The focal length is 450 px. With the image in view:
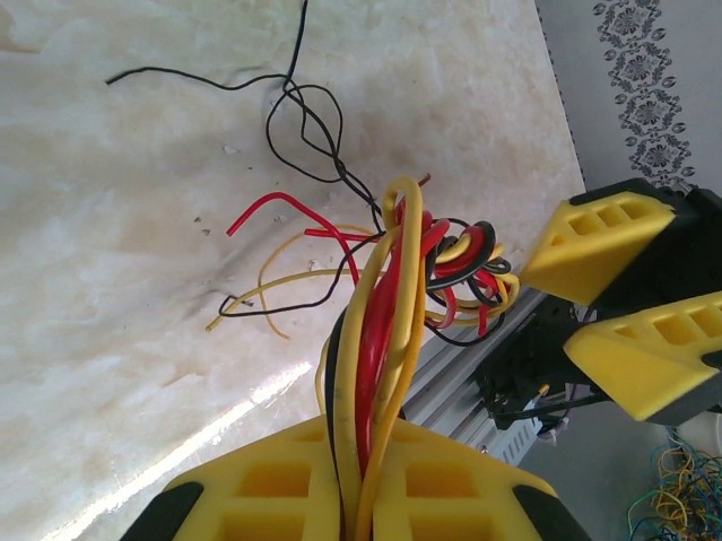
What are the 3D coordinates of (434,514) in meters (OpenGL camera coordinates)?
(0.010, -0.033, -0.059)

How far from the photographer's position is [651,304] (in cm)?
20.8

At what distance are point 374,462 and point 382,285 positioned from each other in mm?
28

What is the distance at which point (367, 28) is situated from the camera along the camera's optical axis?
1.206ft

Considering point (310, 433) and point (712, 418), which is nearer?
point (310, 433)

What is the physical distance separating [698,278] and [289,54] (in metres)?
0.279

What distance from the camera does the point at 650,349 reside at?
142mm

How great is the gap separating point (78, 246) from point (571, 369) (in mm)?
413

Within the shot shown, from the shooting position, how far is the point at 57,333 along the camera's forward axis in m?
0.212

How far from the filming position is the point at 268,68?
302 millimetres

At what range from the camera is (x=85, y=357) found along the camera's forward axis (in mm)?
218

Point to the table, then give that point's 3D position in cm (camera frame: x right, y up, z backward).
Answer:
[243, 311], at (-7.3, -2.5, -27.6)

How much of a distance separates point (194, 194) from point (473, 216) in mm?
275

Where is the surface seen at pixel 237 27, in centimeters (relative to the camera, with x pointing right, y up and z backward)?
(-8.1, 15.9, -29.0)

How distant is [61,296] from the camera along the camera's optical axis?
0.214 meters

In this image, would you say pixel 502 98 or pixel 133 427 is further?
pixel 502 98

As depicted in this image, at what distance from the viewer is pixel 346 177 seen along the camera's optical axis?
1.111 ft
